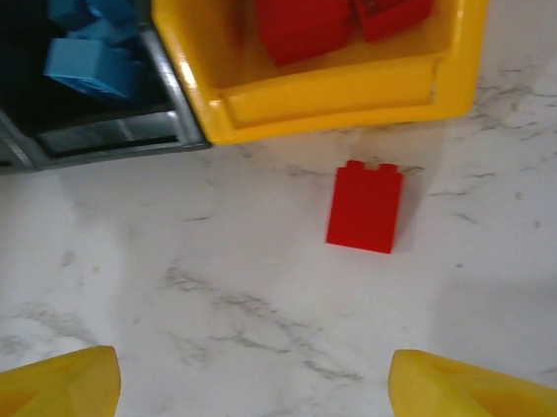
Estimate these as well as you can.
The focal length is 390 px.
- In this frame, does nudging the gripper right put more distance between it and the red lego located at (367, 196)?
- No
- Image-frame direction for moving the yellow bin located at (417, 75) into line with the gripper: left or right?
- Left
- Considering only the image's vertical axis, to reach the red lego located at (367, 196), which way does the yellow bin located at (417, 75) need to move?
- Down
